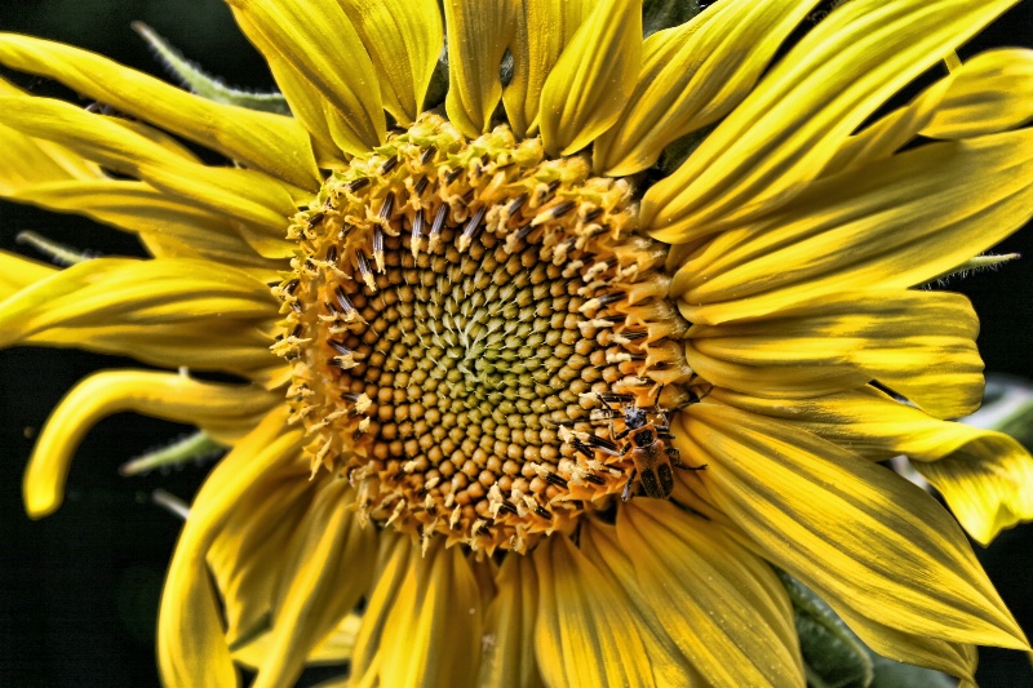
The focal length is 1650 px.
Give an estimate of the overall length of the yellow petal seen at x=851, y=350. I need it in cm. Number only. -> 3.2
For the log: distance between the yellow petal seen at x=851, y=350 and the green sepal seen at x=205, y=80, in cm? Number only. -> 8.7
